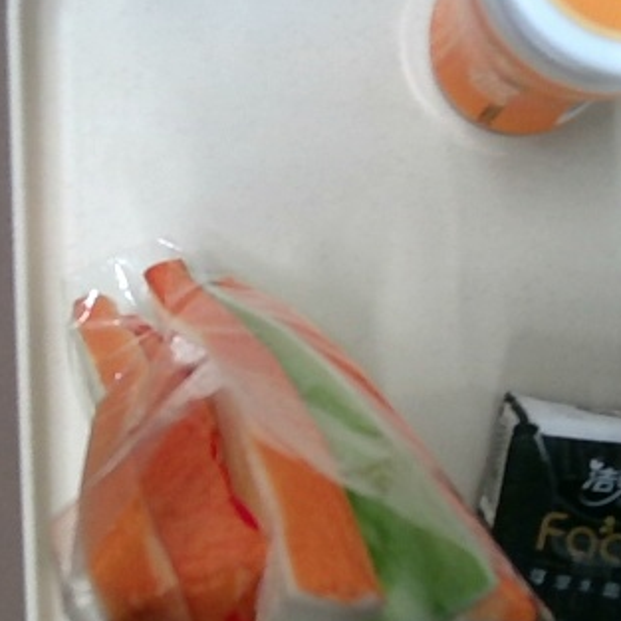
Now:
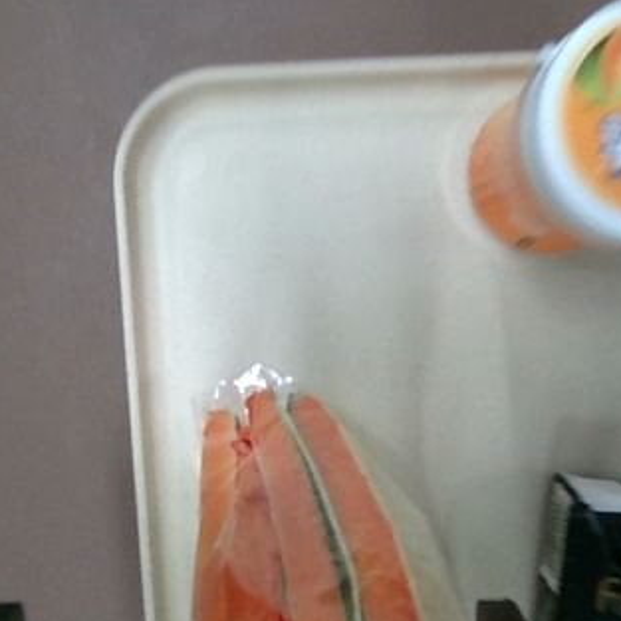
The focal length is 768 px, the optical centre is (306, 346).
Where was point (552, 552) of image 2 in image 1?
[492, 481]
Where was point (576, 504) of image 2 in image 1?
[523, 426]
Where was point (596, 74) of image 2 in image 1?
out of view
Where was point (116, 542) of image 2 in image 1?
[0, 437]
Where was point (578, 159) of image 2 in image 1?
out of view
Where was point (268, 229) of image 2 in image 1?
[192, 84]
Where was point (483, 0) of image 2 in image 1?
out of view
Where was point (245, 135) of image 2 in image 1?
out of view
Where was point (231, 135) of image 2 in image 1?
out of view
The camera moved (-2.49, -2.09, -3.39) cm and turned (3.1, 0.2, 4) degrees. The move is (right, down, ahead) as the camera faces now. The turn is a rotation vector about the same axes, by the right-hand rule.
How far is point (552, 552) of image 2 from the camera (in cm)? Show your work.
In image 1: (492, 481)
Lens distortion: small
Without the rotation = (492, 481) rotated by (-3.1, -0.2, -4) degrees = (502, 511)
Shift in x = 502 - 552 = -50 px
Pixels from centre = 502 - 306 = 196 px
Depth = (focal length × move right - pixels from centre × move ahead) / shift = (768 × (-2.49) - 196 × (-3.39)) / (-50) = (-1912.32 - (-664.44)) / (-50) = -1247.88 / (-50) = 25.0 cm
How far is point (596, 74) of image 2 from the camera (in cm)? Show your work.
In image 1: out of view, so can't triangulate
Estimated depth ≈ 16.6 cm
